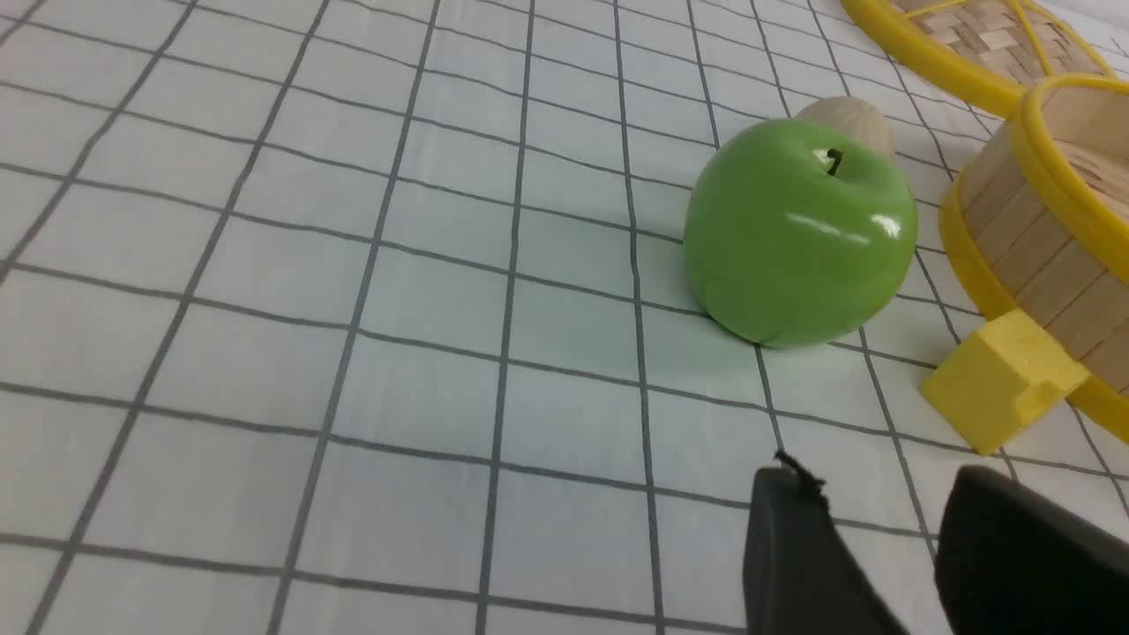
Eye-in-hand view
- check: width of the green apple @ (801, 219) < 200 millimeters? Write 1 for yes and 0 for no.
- 1
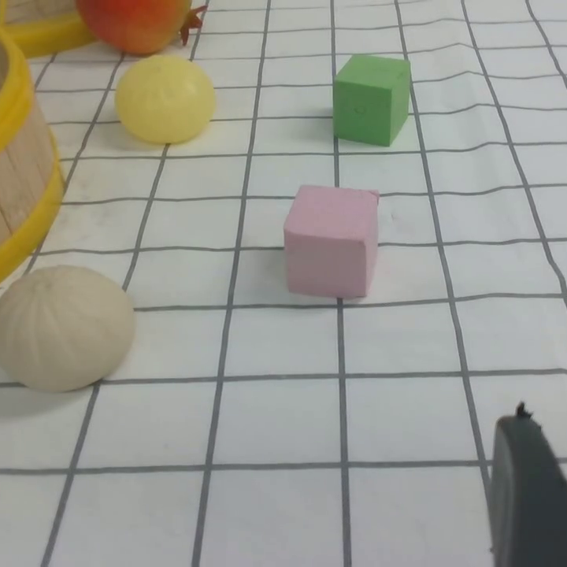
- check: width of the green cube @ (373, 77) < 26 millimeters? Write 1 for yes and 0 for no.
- 0
